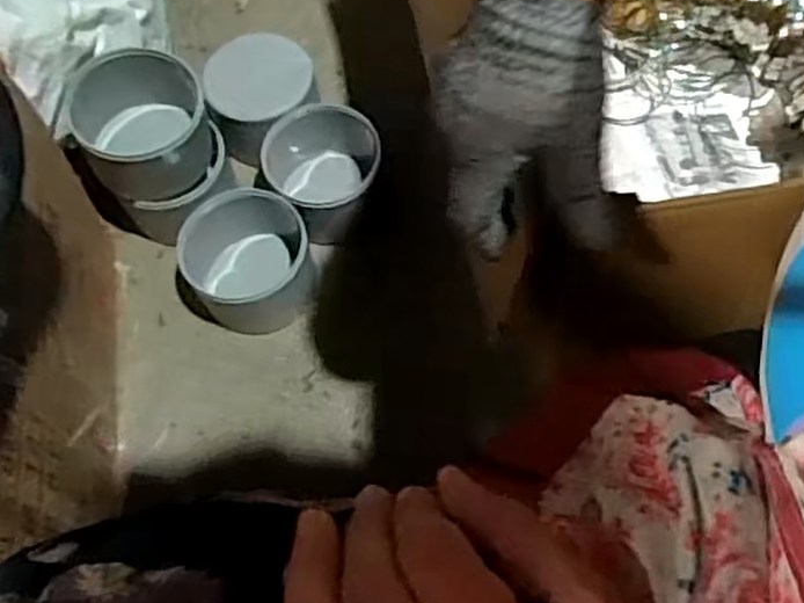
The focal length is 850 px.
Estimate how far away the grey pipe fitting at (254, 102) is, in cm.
84.1
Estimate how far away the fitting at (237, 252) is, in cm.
75.5
